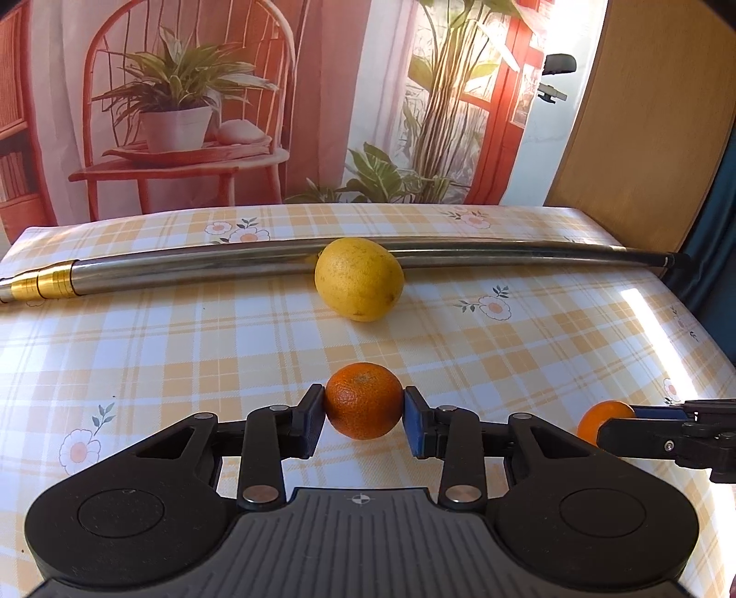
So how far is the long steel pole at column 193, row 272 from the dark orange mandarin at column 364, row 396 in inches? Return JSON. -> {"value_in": 6.9}
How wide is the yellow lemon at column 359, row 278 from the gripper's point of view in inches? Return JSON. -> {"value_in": 2.4}
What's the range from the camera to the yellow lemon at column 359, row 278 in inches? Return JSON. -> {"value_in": 8.4}
